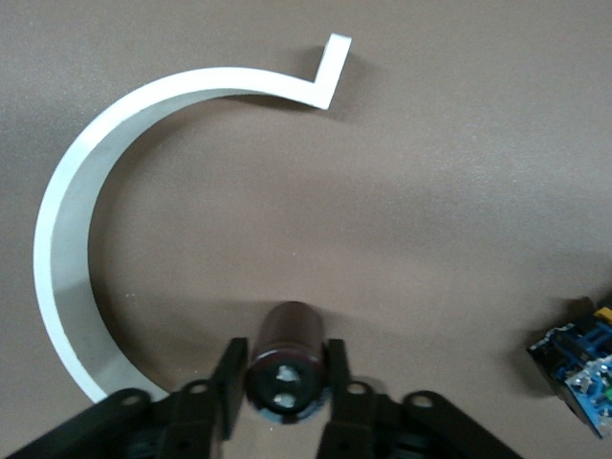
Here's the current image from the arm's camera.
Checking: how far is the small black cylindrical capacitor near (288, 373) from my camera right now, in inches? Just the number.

5.0

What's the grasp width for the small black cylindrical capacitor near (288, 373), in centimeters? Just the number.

2.5

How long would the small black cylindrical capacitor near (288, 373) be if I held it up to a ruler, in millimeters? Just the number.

49

